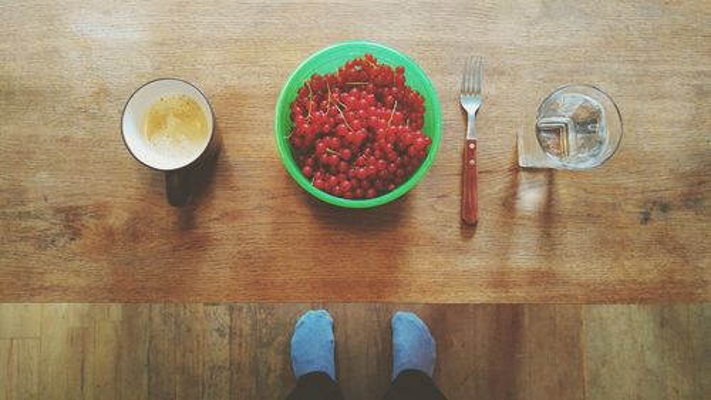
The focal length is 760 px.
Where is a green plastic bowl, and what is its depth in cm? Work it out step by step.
Position in the image: (333, 64)
Endpoints: (275, 116), (441, 110)
Size in the image = sqrt((441 - 275)^2 + (116 - 110)^2) = 166 px
True size ≈ 19.8 cm
Depth = focal length * true size / size in the image = 760 * 19.8 / 166 = 90.7 cm
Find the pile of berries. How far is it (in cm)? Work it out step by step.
Position in the image: (359, 130)
Endpoints: (319, 188), (401, 67)
Size in the image = sqrt((401 - 319)^2 + (188 - 67)^2) = 146 px
True size ≈ 16.7 cm
Depth = focal length * true size / size in the image = 760 * 16.7 / 146 = 86.9 cm
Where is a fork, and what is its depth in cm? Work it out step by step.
Position in the image: (471, 137)
Endpoints: (469, 224), (472, 57)
Size in the image = sqrt((472 - 469)^2 + (224 - 57)^2) = 167 px
True size ≈ 20.4 cm
Depth = focal length * true size / size in the image = 760 * 20.4 / 167 = 92.8 cm
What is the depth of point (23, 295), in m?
0.913
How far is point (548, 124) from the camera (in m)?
0.928
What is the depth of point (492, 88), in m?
0.937
